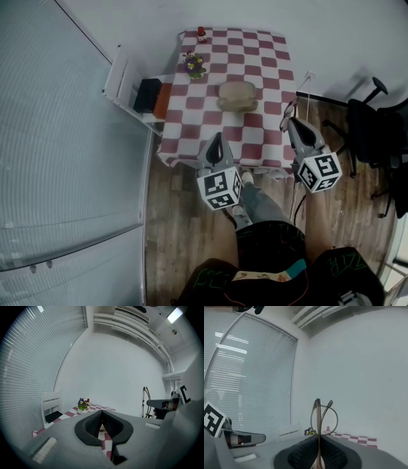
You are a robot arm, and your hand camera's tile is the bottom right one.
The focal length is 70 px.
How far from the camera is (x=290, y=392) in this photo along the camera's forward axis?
1.053 metres

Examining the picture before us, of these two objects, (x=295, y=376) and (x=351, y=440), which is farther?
(x=295, y=376)

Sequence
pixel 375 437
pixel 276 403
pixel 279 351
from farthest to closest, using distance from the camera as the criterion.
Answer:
1. pixel 279 351
2. pixel 276 403
3. pixel 375 437

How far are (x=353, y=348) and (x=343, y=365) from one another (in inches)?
10.76

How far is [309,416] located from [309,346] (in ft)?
4.602

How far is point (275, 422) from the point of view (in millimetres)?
811

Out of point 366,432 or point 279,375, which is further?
point 279,375

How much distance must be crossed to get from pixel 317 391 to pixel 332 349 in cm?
68.1

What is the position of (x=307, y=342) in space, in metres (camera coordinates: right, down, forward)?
(-0.005, -1.010, 1.493)

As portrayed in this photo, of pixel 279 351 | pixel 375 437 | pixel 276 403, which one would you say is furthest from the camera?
pixel 279 351

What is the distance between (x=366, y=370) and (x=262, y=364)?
47.99 inches

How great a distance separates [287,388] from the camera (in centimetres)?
103.4

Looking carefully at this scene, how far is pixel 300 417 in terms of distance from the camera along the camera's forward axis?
40.71 inches

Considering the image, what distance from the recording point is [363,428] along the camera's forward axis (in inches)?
18.49

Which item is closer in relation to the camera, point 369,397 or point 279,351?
point 369,397

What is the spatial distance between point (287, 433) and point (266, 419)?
329 millimetres

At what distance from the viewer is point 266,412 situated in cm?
78.7

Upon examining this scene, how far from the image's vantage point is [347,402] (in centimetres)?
66.9

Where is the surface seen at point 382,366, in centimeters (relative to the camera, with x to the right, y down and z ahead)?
(74.1, -25.7, 45.8)

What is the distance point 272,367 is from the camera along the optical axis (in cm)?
94.4

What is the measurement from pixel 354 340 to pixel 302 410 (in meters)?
1.283

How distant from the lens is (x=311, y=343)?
1451 millimetres

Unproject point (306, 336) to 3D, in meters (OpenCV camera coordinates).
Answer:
(-0.026, -1.192, 1.516)
